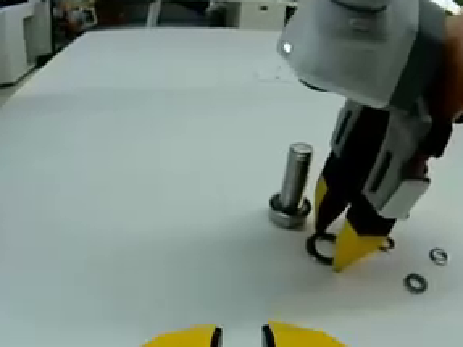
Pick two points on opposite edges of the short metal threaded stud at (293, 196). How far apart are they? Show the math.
Physical size ~ 6.9 cm
Edge pixels: (282, 226), (312, 147)
Size in pixels = sqrt((312 - 282)**2 + (226 - 147)**2) = 85 px
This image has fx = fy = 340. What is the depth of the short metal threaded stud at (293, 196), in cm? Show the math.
Depth = focal length * physical size / size in pixels = 340 * 6.9 / 85 = 27.6 cm
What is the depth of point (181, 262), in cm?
23.9
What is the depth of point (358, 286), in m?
0.23
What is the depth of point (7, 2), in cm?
325.7
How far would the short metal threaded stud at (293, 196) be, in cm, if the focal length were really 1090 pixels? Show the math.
Depth = focal length * physical size / size in pixels = 1090 * 6.9 / 85 = 88.5 cm
